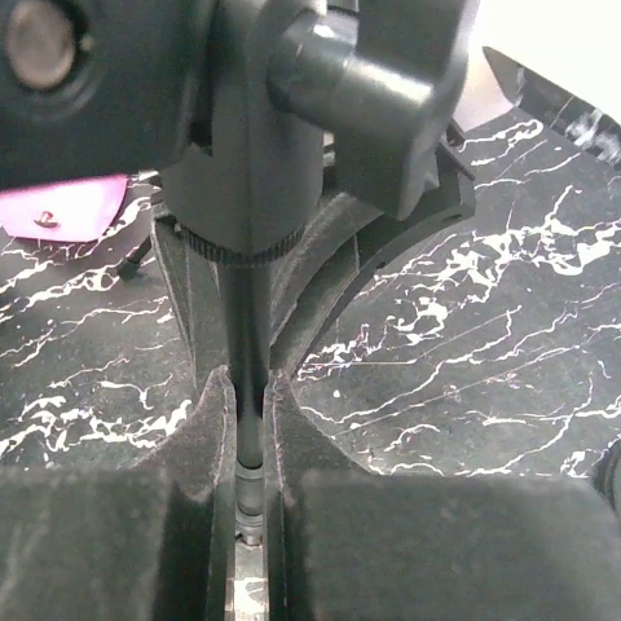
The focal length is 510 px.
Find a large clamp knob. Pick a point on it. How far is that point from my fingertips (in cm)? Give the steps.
Where the fingertips would meet: at (253, 383), depth ≈ 14.9 cm
Large clamp knob: at (374, 76), depth ≈ 5.9 cm
Forward = object depth - fingertip depth = 5.9 - 14.9 = -9.0 cm
Right of the fingertips ≈ 1.5 cm
Down from the fingertips ≈ -4.8 cm
Distance = √(forward² + right² + down²) = √((-9.0)² + 1.5² + (-4.8)²) = 10.3 cm
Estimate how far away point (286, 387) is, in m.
0.130
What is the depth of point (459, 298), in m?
0.397
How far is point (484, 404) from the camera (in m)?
0.356
